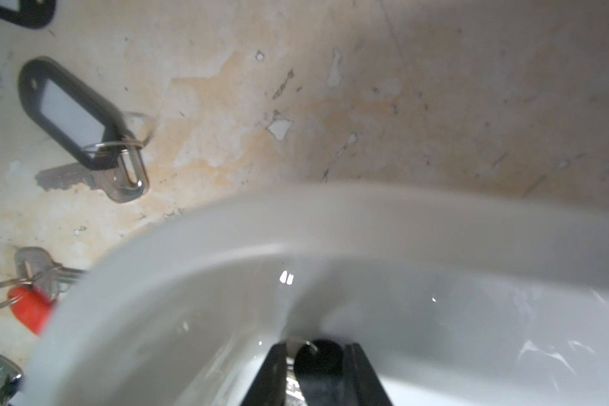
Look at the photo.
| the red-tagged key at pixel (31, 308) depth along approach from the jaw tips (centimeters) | 2.6 |
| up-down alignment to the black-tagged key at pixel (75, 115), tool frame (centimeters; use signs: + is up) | 7.8 |
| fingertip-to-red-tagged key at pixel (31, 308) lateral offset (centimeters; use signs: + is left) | 13.4 |
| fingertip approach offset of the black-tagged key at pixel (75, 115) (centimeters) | 3.8 |
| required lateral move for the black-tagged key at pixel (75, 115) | left |
